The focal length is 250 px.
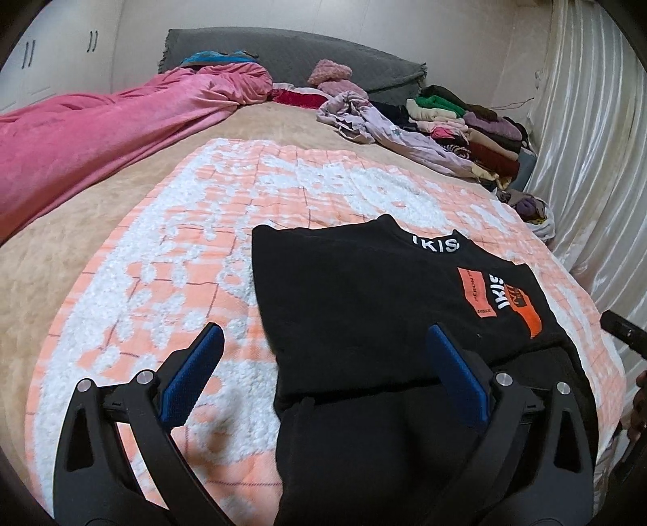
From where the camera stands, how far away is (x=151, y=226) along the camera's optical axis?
23.2cm

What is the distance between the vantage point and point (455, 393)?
75 mm

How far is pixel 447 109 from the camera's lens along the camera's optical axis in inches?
54.50

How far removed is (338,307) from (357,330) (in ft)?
0.079

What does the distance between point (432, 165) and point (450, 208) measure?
1.214ft

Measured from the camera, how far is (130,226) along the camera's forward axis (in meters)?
0.224

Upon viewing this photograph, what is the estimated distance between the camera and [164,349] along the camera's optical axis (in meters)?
0.141

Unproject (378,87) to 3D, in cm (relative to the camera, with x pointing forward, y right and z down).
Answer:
(158.5, 43.2, -133.6)

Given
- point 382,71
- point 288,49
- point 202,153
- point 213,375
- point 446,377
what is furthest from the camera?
point 382,71

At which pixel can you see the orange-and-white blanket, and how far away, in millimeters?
(170, 259), 205 millimeters

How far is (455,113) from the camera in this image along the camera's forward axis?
1.381m

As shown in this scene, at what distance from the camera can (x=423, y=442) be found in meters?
0.122

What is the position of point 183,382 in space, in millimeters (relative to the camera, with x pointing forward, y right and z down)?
(69, -49, 43)

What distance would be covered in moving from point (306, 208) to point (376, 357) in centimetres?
22.3

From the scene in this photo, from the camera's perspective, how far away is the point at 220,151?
1.520ft

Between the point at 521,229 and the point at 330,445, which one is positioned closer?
the point at 330,445

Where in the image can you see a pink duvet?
(93, 134)

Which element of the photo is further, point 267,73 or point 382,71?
point 382,71
